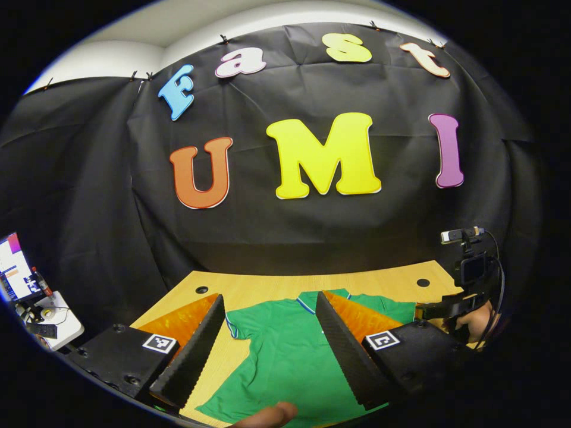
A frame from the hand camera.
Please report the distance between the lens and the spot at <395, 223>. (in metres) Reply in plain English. Roughly 0.563 m from the viewpoint.
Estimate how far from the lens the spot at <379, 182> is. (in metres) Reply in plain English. About 0.543 m.
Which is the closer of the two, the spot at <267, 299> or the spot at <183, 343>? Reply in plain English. That would be the spot at <183, 343>.
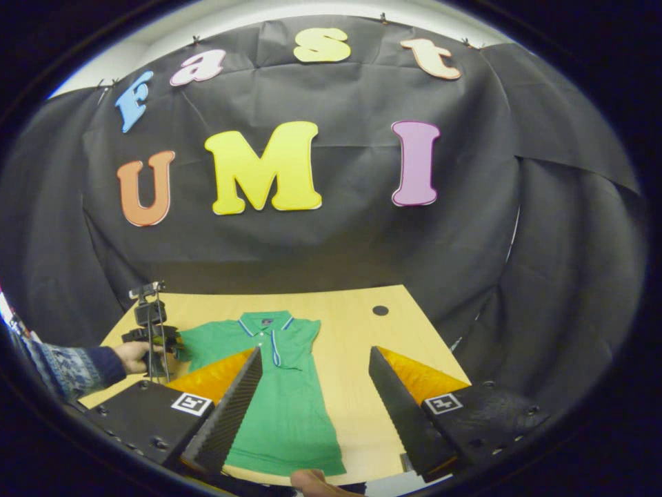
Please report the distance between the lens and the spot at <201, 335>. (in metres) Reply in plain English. Roughly 0.531 m from the viewpoint.
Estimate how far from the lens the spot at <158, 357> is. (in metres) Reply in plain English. About 0.296 m.
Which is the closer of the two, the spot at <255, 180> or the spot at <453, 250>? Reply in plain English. That would be the spot at <255, 180>.
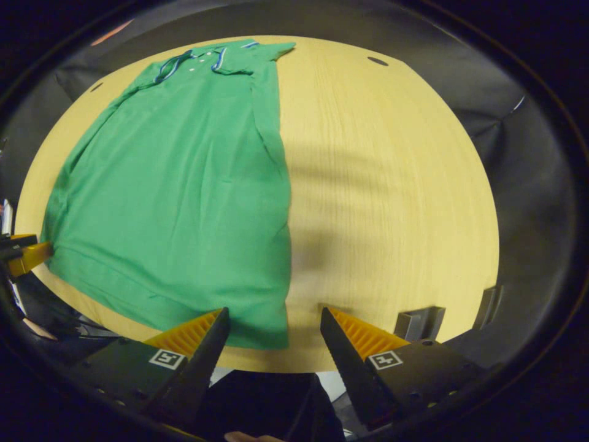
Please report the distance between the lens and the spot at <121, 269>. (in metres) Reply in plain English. Roughly 0.115 m from the viewpoint.
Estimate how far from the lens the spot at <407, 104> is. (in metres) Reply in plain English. About 0.217 m.
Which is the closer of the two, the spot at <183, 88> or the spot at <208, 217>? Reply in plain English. That would be the spot at <208, 217>.
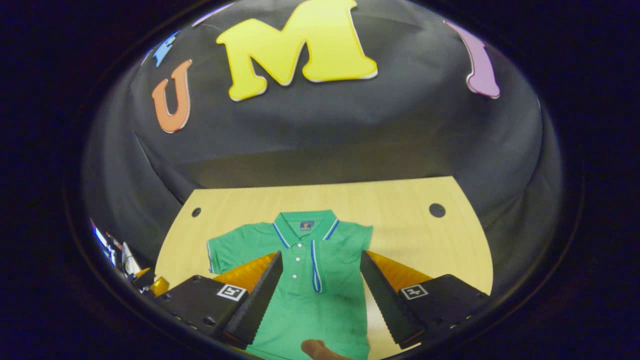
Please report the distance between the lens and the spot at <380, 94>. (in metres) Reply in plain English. Roughly 0.269 m from the viewpoint.
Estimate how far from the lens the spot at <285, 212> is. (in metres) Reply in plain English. About 0.440 m.
